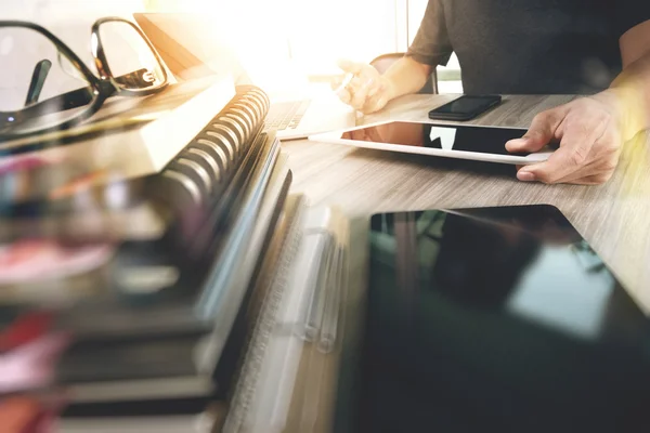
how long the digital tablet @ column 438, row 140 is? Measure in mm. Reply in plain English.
Physically, the digital tablet @ column 438, row 140 is about 237 millimetres in length.
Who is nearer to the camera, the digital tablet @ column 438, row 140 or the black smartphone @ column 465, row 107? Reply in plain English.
From the camera's viewpoint, the closer of the digital tablet @ column 438, row 140 and the black smartphone @ column 465, row 107 is the digital tablet.
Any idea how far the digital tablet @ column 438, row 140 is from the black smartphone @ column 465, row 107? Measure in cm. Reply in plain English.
The black smartphone @ column 465, row 107 lies at a distance from the digital tablet @ column 438, row 140 of about 17.7 centimetres.
